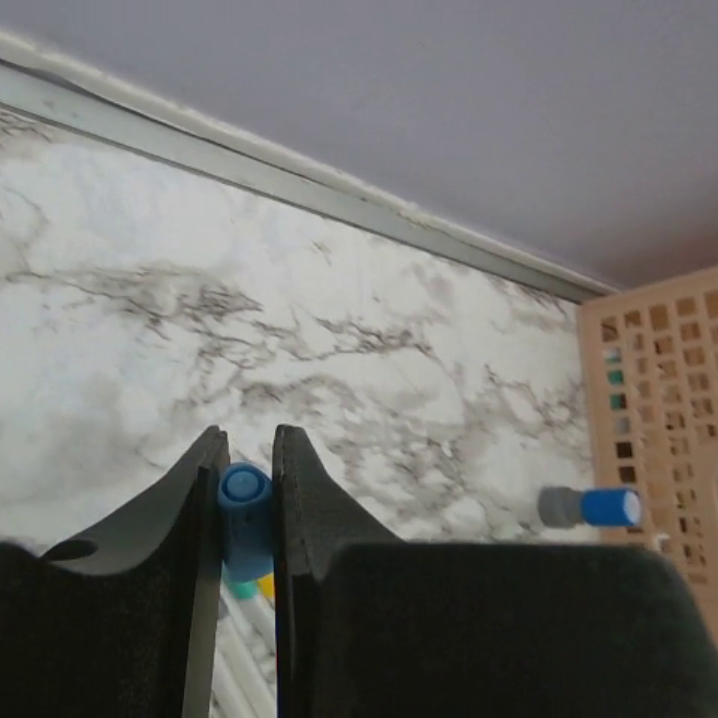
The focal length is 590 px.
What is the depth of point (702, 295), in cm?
45.8
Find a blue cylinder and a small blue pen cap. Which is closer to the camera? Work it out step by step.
Blue cylinder: pixel (606, 507), depth ≈ 41.3 cm
Small blue pen cap: pixel (243, 486), depth ≈ 11.0 cm
Depths: 11.0 < 41.3
Closer to the camera: small blue pen cap
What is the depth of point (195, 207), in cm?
32.8
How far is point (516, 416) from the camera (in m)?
0.460
